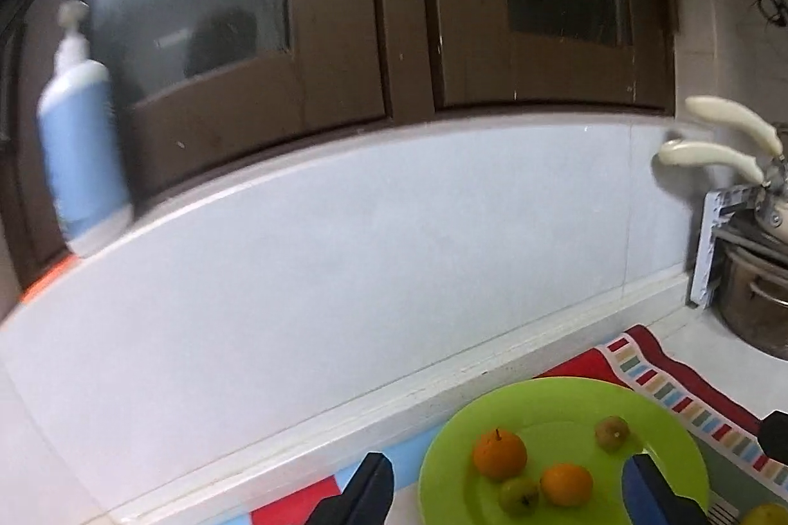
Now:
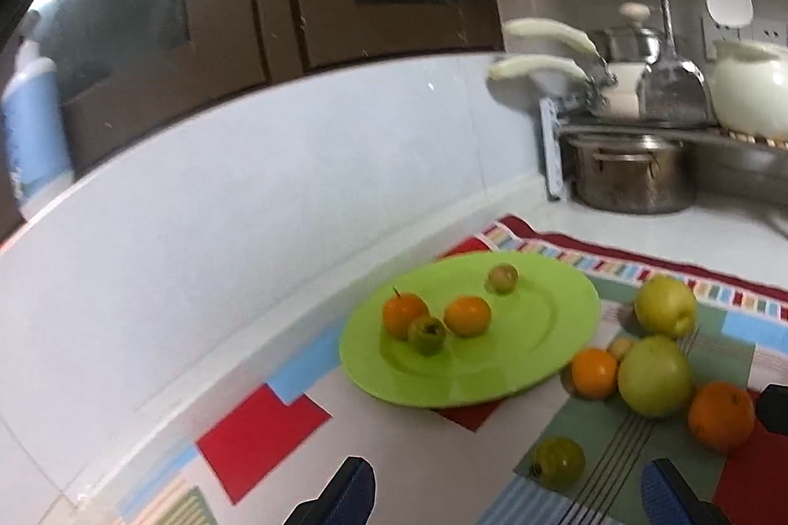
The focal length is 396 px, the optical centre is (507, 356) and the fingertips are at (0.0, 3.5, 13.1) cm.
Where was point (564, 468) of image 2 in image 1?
out of view
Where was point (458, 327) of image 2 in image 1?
[553, 496]
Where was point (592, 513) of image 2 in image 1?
out of view
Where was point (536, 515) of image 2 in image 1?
out of view
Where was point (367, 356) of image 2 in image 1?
[448, 483]
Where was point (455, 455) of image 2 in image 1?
out of view
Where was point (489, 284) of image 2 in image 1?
[596, 438]
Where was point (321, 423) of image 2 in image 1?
out of view
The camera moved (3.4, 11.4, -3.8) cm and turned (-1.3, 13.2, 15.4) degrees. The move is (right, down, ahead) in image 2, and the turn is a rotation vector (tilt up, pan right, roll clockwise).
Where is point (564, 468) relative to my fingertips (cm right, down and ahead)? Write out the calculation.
In image 1: out of view, so can't triangulate
Estimated depth: about 19.9 cm
Right of the camera: about 3.0 cm
Down from the camera: about 5.8 cm
From the fingertips = (right, down, depth) - fingertips = (3.0, 5.8, 19.9) - (0.0, 3.5, 13.1) = (3.0, 2.3, 6.8) cm
Between the fingers? no
